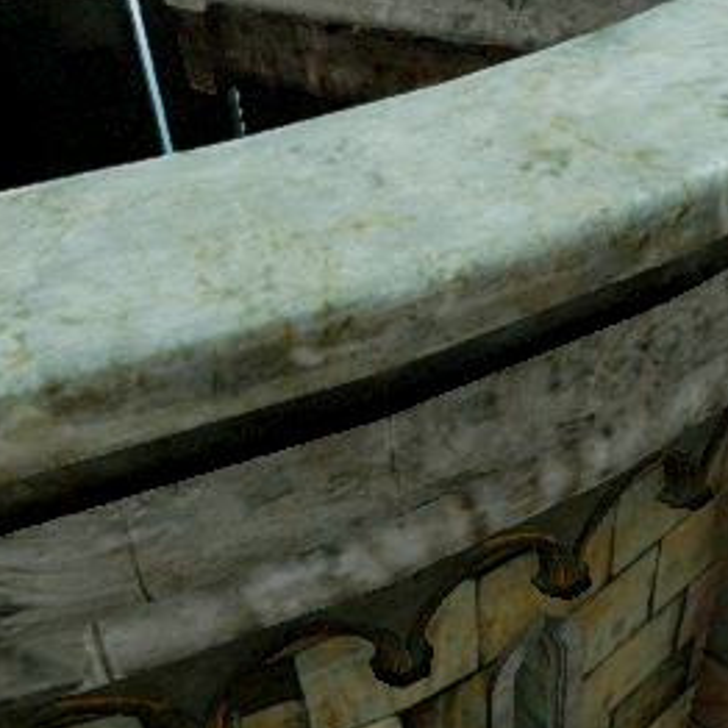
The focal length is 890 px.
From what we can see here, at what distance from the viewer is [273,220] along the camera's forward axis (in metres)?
1.68

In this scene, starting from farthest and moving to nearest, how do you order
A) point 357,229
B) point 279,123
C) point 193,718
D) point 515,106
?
point 279,123, point 193,718, point 515,106, point 357,229

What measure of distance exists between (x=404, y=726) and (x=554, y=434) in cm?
129

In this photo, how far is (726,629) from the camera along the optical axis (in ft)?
12.9

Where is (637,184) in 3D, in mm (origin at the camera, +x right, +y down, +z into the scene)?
(510, -332, 1656)

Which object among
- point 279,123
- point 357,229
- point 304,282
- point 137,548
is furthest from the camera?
point 279,123

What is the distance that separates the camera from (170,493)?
1.69 m

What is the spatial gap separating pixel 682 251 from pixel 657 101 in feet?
1.49

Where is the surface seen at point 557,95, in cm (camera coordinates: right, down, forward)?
(45, -62, 207)

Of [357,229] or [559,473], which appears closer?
[357,229]

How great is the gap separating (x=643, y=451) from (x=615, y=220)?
2.65 feet

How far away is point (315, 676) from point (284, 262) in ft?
4.73

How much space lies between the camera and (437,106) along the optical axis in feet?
6.87

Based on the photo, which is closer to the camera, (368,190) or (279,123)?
(368,190)

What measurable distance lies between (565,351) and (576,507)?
793 millimetres

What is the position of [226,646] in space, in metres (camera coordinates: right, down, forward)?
(-0.34, 0.71, 2.22)

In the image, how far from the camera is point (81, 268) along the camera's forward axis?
5.25 ft

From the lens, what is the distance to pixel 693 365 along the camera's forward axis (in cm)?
225

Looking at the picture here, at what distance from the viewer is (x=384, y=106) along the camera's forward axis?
2127 millimetres

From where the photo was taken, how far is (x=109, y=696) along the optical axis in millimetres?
2182

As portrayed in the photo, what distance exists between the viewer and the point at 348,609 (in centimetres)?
232

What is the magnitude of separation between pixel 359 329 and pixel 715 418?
183 cm

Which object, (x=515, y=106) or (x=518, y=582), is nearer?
(x=515, y=106)
